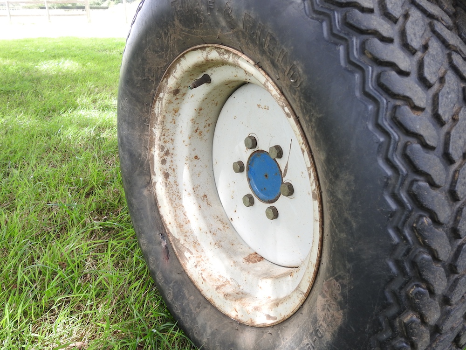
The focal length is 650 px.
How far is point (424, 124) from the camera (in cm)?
85.7
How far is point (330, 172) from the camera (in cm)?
89.8
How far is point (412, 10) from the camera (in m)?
0.896
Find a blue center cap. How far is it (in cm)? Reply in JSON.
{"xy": [264, 176], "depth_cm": 117.4}
